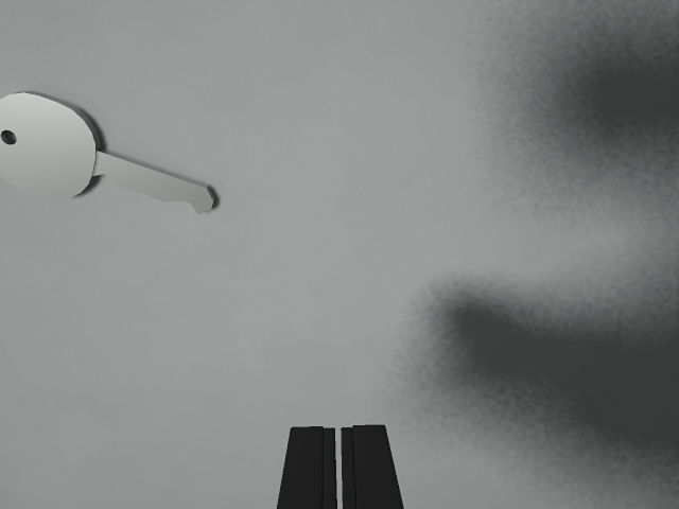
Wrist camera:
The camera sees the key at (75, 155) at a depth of 14cm.
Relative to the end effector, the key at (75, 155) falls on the left.
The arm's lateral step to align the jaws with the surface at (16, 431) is 12cm to the left.
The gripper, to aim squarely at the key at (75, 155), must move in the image up.
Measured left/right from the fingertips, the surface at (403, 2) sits 2cm to the right.
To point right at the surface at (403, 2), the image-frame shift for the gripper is up.
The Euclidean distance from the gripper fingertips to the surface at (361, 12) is 11cm.
